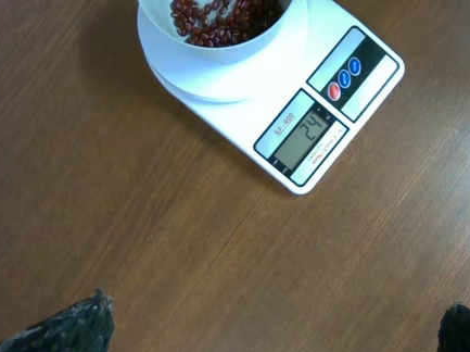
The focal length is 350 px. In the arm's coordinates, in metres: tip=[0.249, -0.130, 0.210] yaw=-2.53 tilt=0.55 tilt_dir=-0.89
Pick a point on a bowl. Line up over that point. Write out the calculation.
Bowl: pixel (249, 45)
Where the gripper would land: (290, 258)
Error right in the image: about -0.029 m
Error up in the image: about 0.152 m
Image right, in the arm's axes = (cos(yaw), sin(yaw)) = (cos(-2.53), sin(-2.53)) = (-0.819, -0.574)
Image up, in the arm's axes = (-sin(yaw), cos(yaw)) = (0.574, -0.819)
Move = error right * image right + error up * image up = -0.029 * (-0.819, -0.574) + 0.152 * (0.574, -0.819) = (0.111, -0.108) m
New position = tip + move = (0.249, -0.130) + (0.111, -0.108) = (0.360, -0.238) m
Distance to move = sqrt(0.111^2 + (-0.108)^2) = 0.155 m
Lined up to begin with (within 0.02 m)? 0.155 >= 0.02, so no
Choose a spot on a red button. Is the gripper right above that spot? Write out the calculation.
Red button: pixel (335, 91)
Where the gripper would land: (290, 258)
Error right in the image: about 0.039 m
Error up in the image: about 0.145 m
Image right, in the arm's axes = (cos(yaw), sin(yaw)) = (cos(-2.53), sin(-2.53)) = (-0.819, -0.574)
Image up, in the arm's axes = (-sin(yaw), cos(yaw)) = (0.574, -0.819)
Move = error right * image right + error up * image up = 0.039 * (-0.819, -0.574) + 0.145 * (0.574, -0.819) = (0.051, -0.141) m
New position = tip + move = (0.249, -0.130) + (0.051, -0.141) = (0.300, -0.271) m
Distance to move = sqrt(0.051^2 + (-0.141)^2) = 0.150 m
Lined up (within 0.02 m)? 0.150 >= 0.02, so no
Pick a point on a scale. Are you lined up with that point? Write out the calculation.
Scale: pixel (289, 101)
Where the gripper would land: (290, 258)
Error right in the image: about -0.002 m
Error up in the image: about 0.135 m
Image right, in the arm's axes = (cos(yaw), sin(yaw)) = (cos(-2.53), sin(-2.53)) = (-0.819, -0.574)
Image up, in the arm's axes = (-sin(yaw), cos(yaw)) = (0.574, -0.819)
Move = error right * image right + error up * image up = -0.002 * (-0.819, -0.574) + 0.135 * (0.574, -0.819) = (0.079, -0.109) m
New position = tip + move = (0.249, -0.130) + (0.079, -0.109) = (0.328, -0.239) m
Distance to move = sqrt(0.079^2 + (-0.109)^2) = 0.135 m
Lined up (within 0.02 m)? 0.135 >= 0.02, so no
